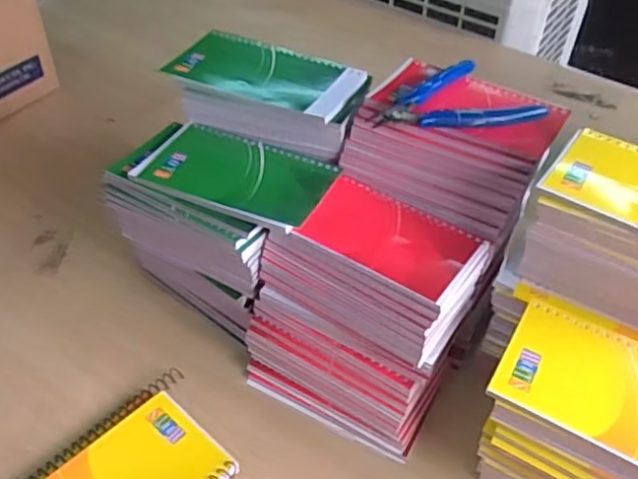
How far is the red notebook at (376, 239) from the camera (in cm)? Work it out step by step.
Edges: (324, 195), (468, 268)
True size ≈ 10.8 cm
Apparent size = √((468 - 324)² + (268 - 195)²) = 161 px
Focal length ≈ 620 px
Distance from the camera = focal length · true size / apparent size = 620 · 10.8 / 161 = 41.6 cm
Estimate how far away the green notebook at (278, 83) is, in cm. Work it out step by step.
Edges: (180, 53), (360, 99)
True size ≈ 14.9 cm
Apparent size = √((360 - 180)² + (99 - 53)²) = 186 px
Distance from the camera = focal length · true size / apparent size = 620 · 14.9 / 186 = 49.7 cm
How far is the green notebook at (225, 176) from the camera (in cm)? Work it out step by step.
Edges: (151, 152), (318, 202)
True size ≈ 12.6 cm
Apparent size = √((318 - 151)² + (202 - 152)²) = 174 px
Distance from the camera = focal length · true size / apparent size = 620 · 12.6 / 174 = 44.9 cm
